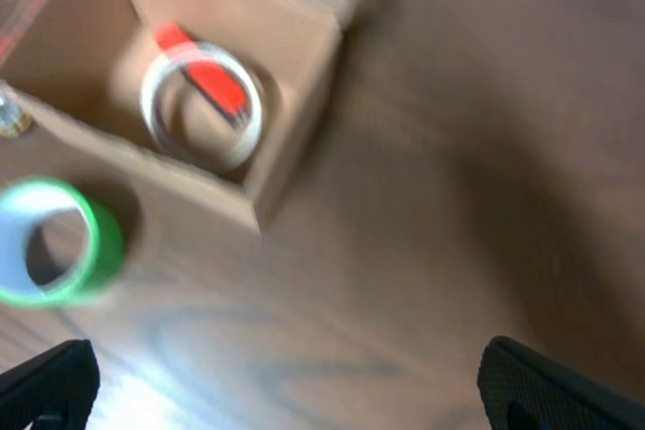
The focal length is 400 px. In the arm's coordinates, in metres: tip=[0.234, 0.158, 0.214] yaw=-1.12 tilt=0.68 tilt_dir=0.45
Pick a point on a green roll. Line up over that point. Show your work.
Green roll: at (39, 198)
Where the gripper would land: (287, 338)
Offset right in the image ≈ -0.187 m
Offset up in the image ≈ 0.100 m
Image right, in the arm's axes = (cos(yaw), sin(yaw)) = (cos(-1.12), sin(-1.12)) = (0.436, -0.900)
Image up, in the arm's axes = (-sin(yaw), cos(yaw)) = (0.900, 0.436)
Move = offset right × image right + offset up × image up = -0.187 × (0.436, -0.900) + 0.100 × (0.900, 0.436) = (0.008, 0.212) m
Goal = tip + move = (0.234, 0.158) + (0.008, 0.212) = (0.242, 0.370) m
Length of the move = √(0.008² + 0.212²) = 0.212 m
Already lined up (within 0.02 m)? 0.212 ≥ 0.02, so no
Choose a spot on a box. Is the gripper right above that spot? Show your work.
Box: at (72, 50)
Where the gripper would land: (287, 338)
Offset right in the image ≈ -0.167 m
Offset up in the image ≈ 0.215 m
Image right, in the arm's axes = (cos(yaw), sin(yaw)) = (cos(-1.12), sin(-1.12)) = (0.436, -0.900)
Image up, in the arm's axes = (-sin(yaw), cos(yaw)) = (0.900, 0.436)
Move = offset right × image right + offset up × image up = -0.167 × (0.436, -0.900) + 0.215 × (0.900, 0.436) = (0.121, 0.244) m
Goal = tip + move = (0.234, 0.158) + (0.121, 0.244) = (0.355, 0.402) m
Length of the move = √(0.121² + 0.244²) = 0.272 m
Lined up (within 0.02 m)? 0.272 ≥ 0.02, so no
